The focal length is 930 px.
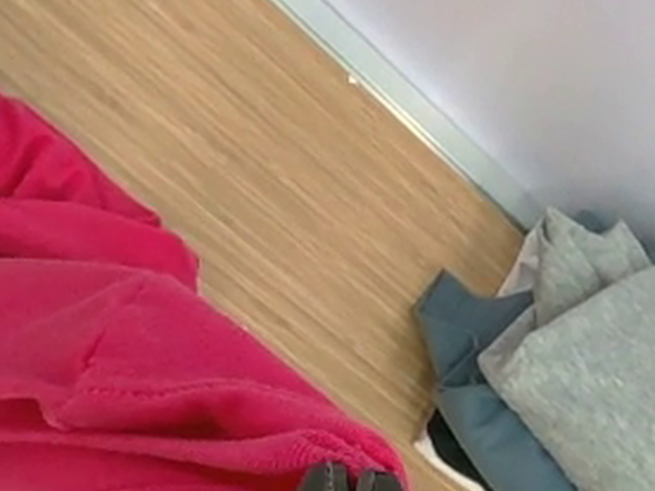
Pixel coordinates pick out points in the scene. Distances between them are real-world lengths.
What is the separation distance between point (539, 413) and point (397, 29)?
0.264 metres

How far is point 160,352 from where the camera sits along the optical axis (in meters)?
0.208

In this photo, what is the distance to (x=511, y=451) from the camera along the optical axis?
19.60 inches

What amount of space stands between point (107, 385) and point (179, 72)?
380mm

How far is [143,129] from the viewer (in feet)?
1.752

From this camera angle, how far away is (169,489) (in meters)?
0.185

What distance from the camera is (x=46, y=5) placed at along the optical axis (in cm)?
52.6

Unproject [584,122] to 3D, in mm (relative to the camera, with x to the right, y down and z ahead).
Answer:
(158, -75, 579)

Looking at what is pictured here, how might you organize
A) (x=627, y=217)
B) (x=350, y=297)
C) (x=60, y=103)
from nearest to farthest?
1. (x=60, y=103)
2. (x=350, y=297)
3. (x=627, y=217)

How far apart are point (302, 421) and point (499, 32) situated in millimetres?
428

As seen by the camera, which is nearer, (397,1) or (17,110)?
(17,110)

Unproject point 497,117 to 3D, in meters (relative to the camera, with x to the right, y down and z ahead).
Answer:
(0.111, -0.082, 0.617)

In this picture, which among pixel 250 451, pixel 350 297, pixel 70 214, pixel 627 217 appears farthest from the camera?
pixel 627 217

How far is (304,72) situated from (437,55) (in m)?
0.085

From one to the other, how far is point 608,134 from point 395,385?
202 mm

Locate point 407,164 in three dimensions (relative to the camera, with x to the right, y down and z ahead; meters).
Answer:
(0.051, -0.050, 0.607)

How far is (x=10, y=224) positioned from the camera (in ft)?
1.410

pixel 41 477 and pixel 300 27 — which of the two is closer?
pixel 41 477

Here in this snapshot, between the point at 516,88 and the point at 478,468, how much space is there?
0.775 feet

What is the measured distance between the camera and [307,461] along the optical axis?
0.163 metres

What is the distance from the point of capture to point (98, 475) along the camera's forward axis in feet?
0.649

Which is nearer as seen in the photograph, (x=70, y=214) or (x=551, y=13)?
(x=70, y=214)

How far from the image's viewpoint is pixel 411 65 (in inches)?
24.47
